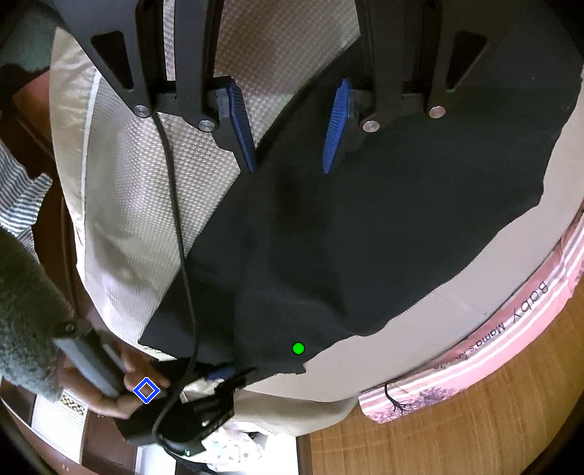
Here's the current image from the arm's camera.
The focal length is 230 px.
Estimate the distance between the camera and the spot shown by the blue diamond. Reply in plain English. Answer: Seen from the camera, the spot shown by the blue diamond lies at a depth of 12.7 centimeters.
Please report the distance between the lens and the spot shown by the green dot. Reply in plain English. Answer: The picture puts the spot shown by the green dot at a depth of 24.8 centimeters.
